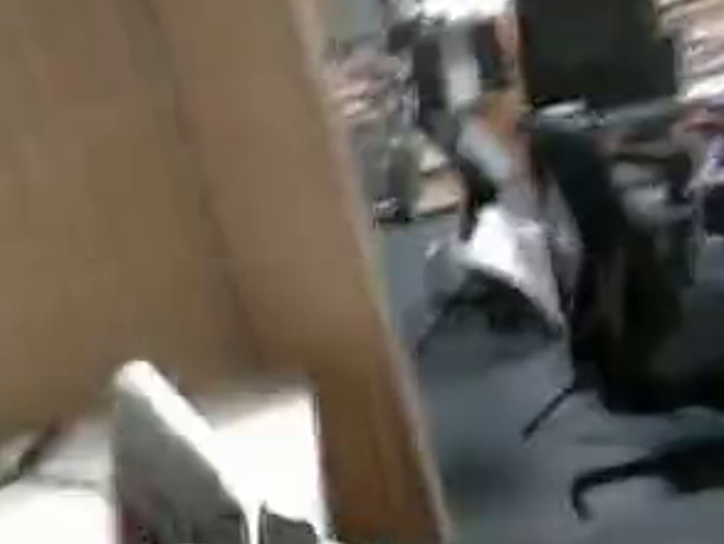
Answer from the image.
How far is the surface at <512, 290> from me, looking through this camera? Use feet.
12.3ft.
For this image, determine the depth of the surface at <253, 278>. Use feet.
4.5ft.
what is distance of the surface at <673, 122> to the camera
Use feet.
8.2ft.
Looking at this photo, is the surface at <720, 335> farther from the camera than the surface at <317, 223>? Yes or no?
Yes.
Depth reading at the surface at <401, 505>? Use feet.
3.9ft.
